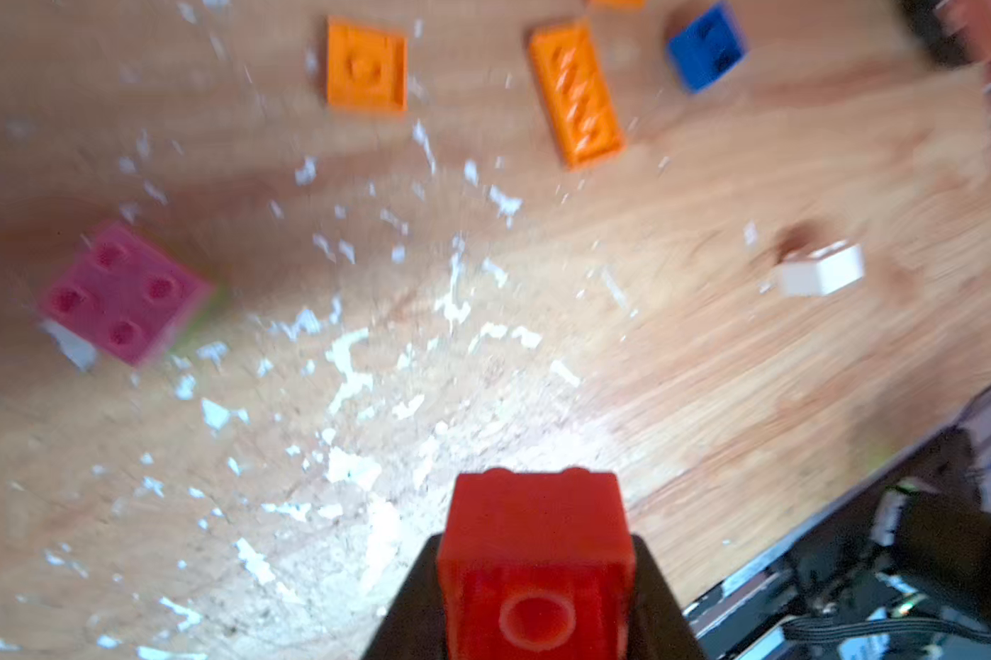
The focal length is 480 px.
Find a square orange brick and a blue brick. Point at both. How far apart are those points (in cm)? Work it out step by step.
Square orange brick: at (368, 54), depth ≈ 20.8 cm
Blue brick: at (704, 48), depth ≈ 26.4 cm
Difference across the image ≈ 16.9 cm
Depth difference = 26.4 − 20.8 = 5.6 cm
Straight-line distance = √(difference across the image² + depth difference²) = √(16.9² + 5.6²) = 17.8 cm
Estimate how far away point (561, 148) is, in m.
0.250
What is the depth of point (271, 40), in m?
0.201
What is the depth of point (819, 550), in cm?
31.0
